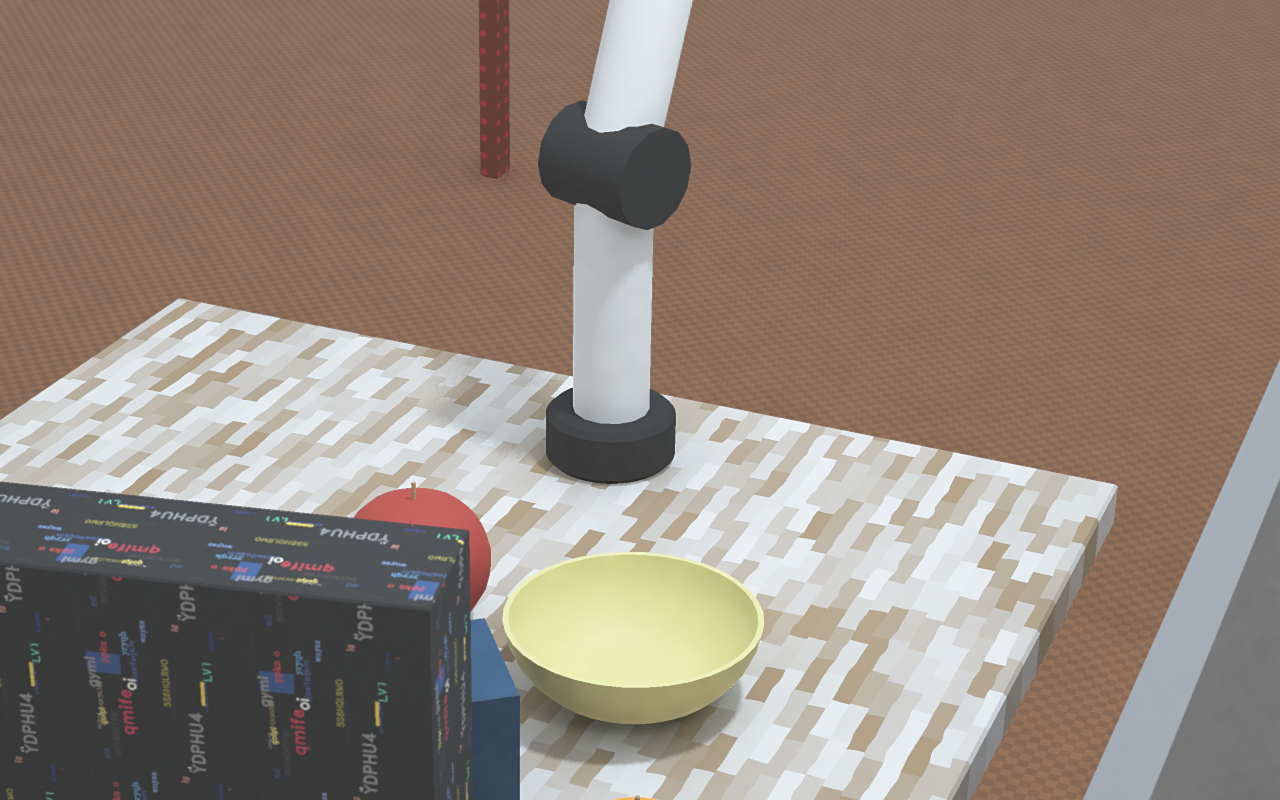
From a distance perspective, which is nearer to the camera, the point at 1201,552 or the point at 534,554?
the point at 1201,552

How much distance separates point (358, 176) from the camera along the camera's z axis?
3921mm

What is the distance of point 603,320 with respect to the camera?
4.984 ft

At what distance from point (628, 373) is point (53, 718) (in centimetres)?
71.2

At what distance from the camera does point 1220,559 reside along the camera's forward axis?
0.96 metres

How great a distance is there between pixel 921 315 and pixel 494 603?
2.13 m

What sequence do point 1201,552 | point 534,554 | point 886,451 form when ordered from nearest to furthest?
point 1201,552, point 534,554, point 886,451

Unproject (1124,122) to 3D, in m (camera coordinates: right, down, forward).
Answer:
(0.815, -0.467, 4.211)

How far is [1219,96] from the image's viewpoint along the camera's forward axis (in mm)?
4340

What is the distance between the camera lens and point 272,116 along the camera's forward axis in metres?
4.16

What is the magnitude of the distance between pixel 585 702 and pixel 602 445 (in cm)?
29.1

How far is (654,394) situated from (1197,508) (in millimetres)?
1553

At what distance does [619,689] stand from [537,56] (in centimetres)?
329.9

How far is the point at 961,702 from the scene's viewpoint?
1.34 meters

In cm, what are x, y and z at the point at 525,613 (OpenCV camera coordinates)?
(-6.2, 11.5, 134.8)

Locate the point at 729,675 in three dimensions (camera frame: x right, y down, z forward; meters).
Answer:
(0.046, 0.141, 1.284)

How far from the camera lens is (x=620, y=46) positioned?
1.46 metres

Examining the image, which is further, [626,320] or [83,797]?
[626,320]

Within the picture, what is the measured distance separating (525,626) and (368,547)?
0.50 metres

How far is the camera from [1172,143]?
4.12m

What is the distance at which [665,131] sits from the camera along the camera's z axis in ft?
4.83

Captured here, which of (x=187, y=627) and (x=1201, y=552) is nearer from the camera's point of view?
(x=187, y=627)

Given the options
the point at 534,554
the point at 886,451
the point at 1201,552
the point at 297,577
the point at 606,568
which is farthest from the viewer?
the point at 886,451
